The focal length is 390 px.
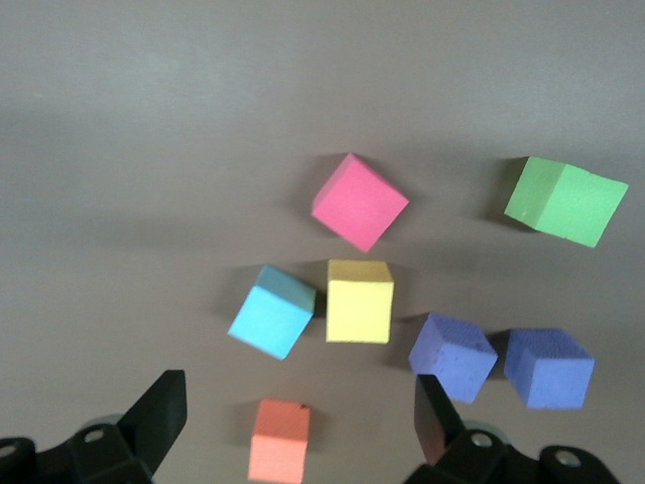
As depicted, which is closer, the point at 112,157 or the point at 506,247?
the point at 112,157

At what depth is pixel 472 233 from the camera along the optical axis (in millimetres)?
407

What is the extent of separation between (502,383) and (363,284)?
0.800 ft

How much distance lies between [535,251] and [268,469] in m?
0.379

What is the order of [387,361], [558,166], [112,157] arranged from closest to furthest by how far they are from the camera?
[558,166], [112,157], [387,361]

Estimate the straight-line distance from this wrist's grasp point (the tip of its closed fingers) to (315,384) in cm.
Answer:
32.2

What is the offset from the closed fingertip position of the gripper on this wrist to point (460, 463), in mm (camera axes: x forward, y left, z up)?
(-69, -43, 9)

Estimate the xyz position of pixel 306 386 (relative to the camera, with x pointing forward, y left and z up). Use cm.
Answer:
(46.9, 2.3, -16.9)

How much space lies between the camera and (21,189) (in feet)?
1.294

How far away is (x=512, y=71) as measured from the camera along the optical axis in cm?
35.7

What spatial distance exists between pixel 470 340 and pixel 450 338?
0.024 meters

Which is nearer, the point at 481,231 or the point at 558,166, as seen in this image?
the point at 558,166

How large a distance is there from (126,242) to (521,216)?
1.311ft

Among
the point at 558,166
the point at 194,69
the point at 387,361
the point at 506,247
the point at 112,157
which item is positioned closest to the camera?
the point at 558,166

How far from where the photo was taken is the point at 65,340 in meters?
0.451

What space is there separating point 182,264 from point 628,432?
578mm

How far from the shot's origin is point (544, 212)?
1.111ft

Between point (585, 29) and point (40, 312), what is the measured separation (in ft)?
2.044

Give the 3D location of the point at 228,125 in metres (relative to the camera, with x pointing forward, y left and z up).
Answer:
(0.374, 0.093, 0.116)

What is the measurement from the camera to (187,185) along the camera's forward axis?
39.2 centimetres

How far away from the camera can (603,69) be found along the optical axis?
35.6 cm

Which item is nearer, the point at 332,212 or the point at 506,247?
the point at 332,212

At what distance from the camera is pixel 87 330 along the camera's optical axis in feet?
1.465

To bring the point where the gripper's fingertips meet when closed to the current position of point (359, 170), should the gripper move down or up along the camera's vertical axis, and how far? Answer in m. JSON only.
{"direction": "up", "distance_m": 0.125}

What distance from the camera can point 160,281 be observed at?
427mm

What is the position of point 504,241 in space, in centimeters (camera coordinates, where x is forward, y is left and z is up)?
(41.0, -18.8, 0.5)

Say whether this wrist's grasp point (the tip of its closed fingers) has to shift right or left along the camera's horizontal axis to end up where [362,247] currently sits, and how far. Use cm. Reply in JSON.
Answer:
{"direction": "right", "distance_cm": 4.3}
